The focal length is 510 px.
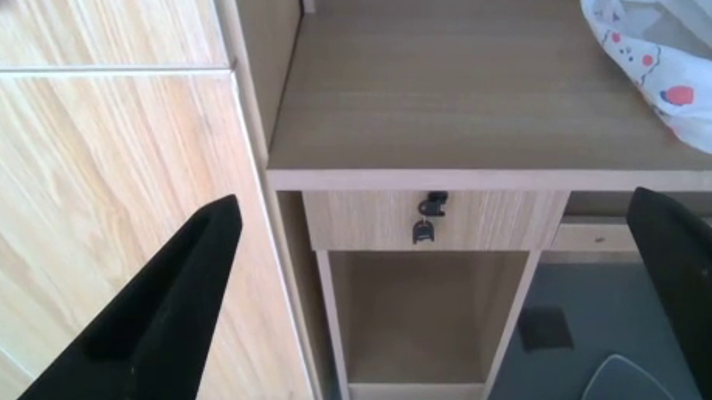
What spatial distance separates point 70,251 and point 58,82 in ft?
0.785

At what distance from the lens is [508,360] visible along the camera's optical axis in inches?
41.90

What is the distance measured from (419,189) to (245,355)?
0.427 m

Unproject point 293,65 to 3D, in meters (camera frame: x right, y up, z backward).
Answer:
(-0.075, 0.163, -0.641)

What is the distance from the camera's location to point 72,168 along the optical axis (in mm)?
514

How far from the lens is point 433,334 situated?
100.2 centimetres

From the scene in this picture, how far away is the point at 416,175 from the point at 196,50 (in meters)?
0.230

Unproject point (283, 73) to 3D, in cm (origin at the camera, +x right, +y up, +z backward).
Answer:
(-8.2, 14.3, -59.9)

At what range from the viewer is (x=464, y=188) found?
1.697 feet

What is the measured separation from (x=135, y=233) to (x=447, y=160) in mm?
355

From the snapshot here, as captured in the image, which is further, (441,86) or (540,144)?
(441,86)

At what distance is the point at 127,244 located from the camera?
594 mm

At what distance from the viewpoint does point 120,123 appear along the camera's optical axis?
47.4 centimetres

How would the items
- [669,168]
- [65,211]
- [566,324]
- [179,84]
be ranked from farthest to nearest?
[566,324]
[65,211]
[669,168]
[179,84]

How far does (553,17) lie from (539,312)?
0.687m

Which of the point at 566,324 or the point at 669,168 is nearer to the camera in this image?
the point at 669,168

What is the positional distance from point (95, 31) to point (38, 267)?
1.153 feet

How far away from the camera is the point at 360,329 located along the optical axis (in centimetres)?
101.4

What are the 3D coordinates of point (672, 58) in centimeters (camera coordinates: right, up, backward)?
(31.5, 14.1, -49.3)

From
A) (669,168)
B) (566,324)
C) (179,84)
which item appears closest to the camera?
(179,84)

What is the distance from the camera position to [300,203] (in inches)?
24.94

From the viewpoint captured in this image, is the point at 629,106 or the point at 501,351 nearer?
the point at 629,106

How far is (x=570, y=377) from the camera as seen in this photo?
1031 millimetres
